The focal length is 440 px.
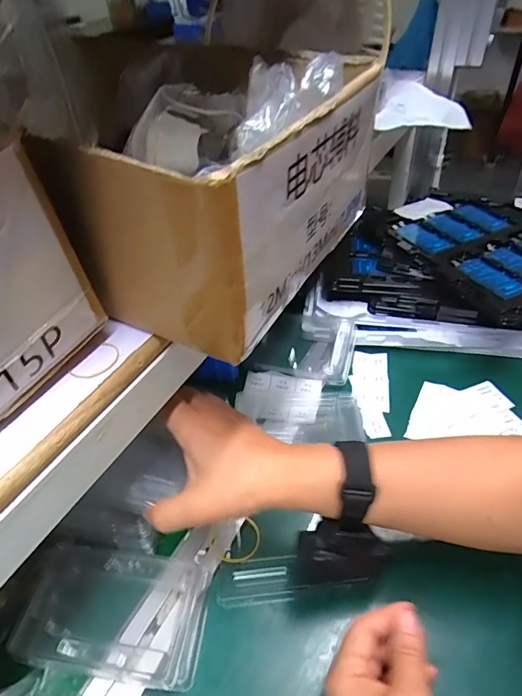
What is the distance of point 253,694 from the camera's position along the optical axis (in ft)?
1.08

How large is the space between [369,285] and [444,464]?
314 mm

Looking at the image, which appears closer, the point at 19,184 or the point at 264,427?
the point at 19,184

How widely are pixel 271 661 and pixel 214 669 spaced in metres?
0.04

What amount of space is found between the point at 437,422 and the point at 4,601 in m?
0.45

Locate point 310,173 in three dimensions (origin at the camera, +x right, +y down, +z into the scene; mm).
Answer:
(28, -101, 255)

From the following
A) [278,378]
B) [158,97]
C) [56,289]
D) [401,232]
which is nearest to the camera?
[56,289]

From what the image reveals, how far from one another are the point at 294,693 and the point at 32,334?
0.32 metres

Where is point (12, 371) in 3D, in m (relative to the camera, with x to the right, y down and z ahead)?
(-0.126, 0.012, 0.224)

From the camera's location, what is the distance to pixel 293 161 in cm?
23.4

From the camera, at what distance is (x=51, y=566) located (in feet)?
1.25

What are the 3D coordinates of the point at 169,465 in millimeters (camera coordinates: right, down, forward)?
(-81, 105, 393)

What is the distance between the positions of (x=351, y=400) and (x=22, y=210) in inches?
15.14

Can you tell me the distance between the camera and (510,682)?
12.79 inches

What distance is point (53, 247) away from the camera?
0.727ft

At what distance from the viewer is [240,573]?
1.262ft

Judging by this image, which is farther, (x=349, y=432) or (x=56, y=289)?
(x=349, y=432)

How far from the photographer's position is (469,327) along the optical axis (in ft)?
1.86

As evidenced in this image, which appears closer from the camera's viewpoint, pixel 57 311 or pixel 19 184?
pixel 19 184

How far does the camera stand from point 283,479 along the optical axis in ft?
1.02

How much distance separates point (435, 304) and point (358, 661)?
1.371 ft

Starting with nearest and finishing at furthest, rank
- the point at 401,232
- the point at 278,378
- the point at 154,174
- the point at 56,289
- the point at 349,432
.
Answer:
the point at 154,174, the point at 56,289, the point at 349,432, the point at 278,378, the point at 401,232

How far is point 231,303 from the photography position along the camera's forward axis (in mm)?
234
